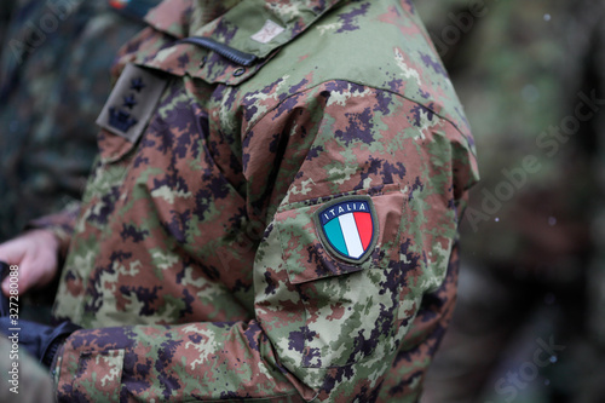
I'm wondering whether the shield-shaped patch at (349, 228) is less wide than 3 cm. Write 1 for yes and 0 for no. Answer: 0
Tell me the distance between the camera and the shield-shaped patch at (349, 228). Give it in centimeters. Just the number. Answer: 92.9
